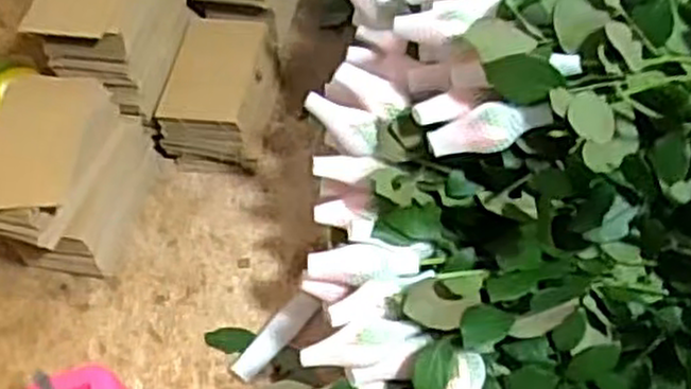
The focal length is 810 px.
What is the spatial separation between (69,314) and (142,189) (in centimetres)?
14.3

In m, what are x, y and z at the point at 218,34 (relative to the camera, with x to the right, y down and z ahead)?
(-0.129, -0.163, 0.832)

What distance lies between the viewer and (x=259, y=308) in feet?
2.40

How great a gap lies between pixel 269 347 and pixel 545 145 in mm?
294

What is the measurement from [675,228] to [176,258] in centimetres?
43.8

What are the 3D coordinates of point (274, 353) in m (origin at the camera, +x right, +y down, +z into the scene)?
(-0.060, 0.135, 0.690)

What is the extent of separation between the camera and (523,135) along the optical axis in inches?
21.94

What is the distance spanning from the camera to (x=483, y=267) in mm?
609

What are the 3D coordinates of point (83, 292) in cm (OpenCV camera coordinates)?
(-24.0, 9.0, 74.9)

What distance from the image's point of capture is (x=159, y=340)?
28.16 inches

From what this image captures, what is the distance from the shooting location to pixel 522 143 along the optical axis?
21.98 inches

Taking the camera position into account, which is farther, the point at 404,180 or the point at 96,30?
the point at 96,30

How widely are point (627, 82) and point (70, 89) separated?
0.46 meters

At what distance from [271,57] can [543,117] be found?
385mm

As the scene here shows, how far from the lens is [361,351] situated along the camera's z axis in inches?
21.89

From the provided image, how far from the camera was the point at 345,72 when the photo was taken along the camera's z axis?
2.037 ft

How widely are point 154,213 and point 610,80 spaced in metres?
0.46

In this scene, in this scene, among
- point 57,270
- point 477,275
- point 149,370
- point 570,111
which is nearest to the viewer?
point 570,111

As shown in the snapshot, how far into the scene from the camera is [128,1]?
0.74 meters

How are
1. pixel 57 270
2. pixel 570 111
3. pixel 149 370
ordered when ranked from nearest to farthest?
pixel 570 111, pixel 149 370, pixel 57 270

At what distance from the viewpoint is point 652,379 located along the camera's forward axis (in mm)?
572

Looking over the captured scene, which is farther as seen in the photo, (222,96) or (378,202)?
(222,96)

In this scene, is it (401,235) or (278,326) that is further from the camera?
(278,326)
